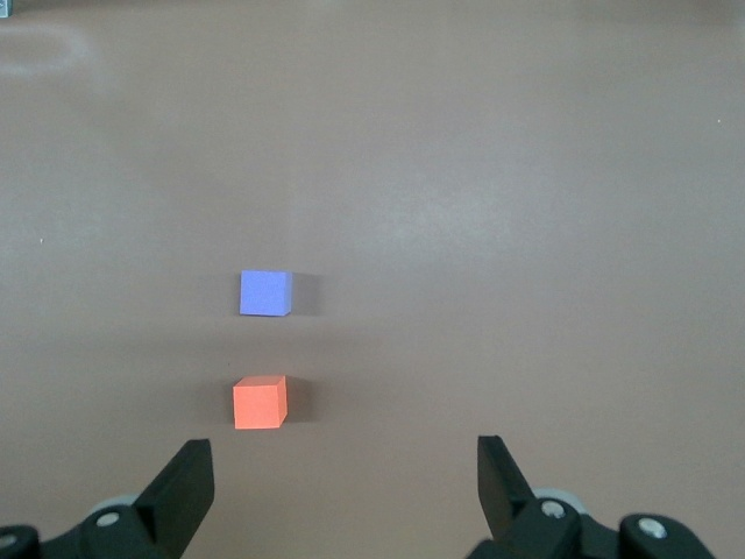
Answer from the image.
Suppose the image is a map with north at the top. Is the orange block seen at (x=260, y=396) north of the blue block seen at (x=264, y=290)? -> no
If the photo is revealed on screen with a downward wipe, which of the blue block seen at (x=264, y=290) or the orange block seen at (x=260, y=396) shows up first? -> the blue block
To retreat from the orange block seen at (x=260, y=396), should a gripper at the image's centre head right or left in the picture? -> right
